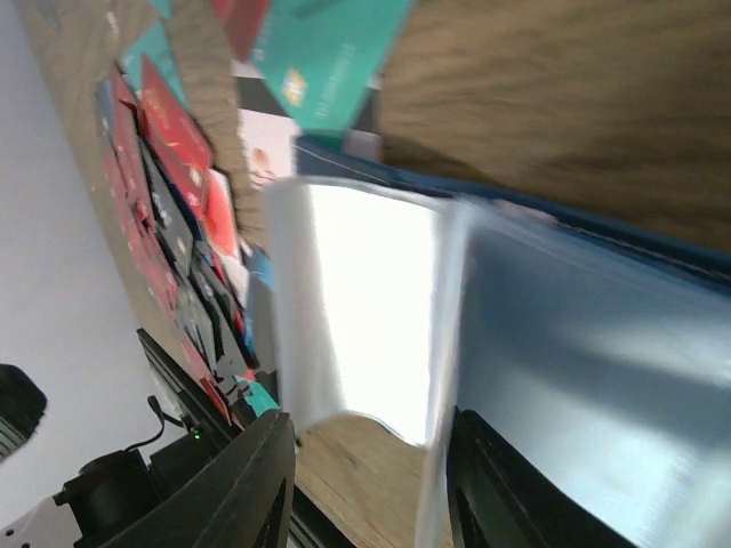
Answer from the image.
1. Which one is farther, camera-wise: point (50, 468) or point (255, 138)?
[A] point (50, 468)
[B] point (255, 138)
A
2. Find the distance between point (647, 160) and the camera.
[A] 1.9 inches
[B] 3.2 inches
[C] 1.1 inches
B
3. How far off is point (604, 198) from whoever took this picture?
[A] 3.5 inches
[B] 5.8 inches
A
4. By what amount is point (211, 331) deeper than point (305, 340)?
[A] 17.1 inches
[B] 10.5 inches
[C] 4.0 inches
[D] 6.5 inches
D
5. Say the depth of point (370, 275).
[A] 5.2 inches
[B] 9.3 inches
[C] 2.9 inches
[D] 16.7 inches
A
